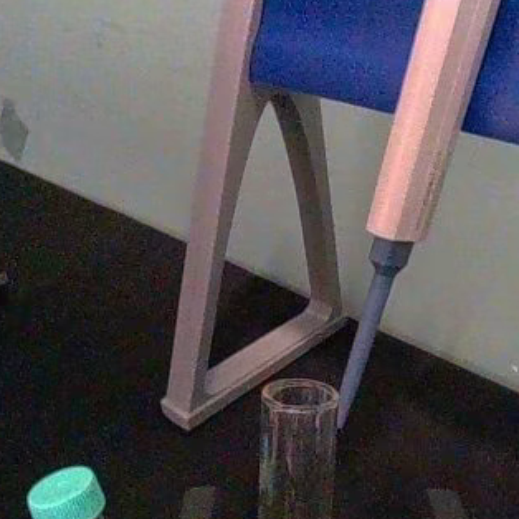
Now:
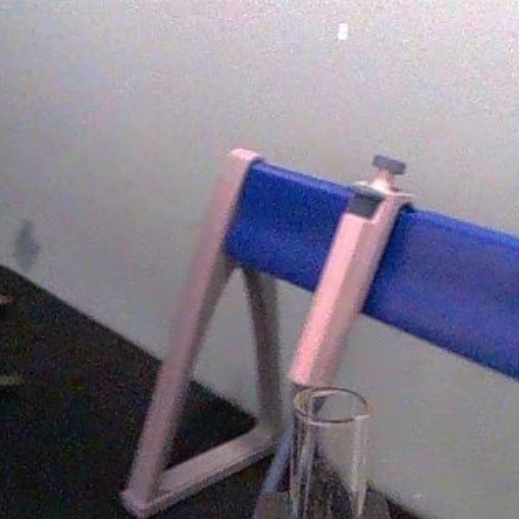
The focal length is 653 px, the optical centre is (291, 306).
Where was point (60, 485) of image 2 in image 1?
[84, 398]
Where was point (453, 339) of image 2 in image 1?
out of view
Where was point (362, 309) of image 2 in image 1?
[463, 125]
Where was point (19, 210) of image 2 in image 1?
out of view
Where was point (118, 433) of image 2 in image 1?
[145, 330]
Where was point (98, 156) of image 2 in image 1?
out of view
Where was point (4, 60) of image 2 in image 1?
out of view
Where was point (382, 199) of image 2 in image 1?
out of view
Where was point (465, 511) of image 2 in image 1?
out of view
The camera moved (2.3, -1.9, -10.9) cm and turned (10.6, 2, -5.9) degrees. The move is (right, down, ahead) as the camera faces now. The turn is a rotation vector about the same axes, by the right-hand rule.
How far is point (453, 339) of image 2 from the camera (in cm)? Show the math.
Same point in image 1: out of view, so can't triangulate
Depth by eye ≈ 34.9 cm
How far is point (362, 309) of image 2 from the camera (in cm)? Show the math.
Same point in image 1: (463, 125)
Lens distortion: small
With the camera's turn undone = (463, 125) rotated by (-10.6, -2, 5.9) degrees = (445, 267)
Parallax in x = 445 - 362 = 83 px
Pixels from centre = 445 - 291 = 154 px
Depth = (focal length · move right - pixels from centre · move ahead) / parallax = (653 · 2.3 - 154 · (-10.9)) / 83 = (1501.9 - (-1678.6)) / 83 = 3180.5 / 83 = 38.3 cm
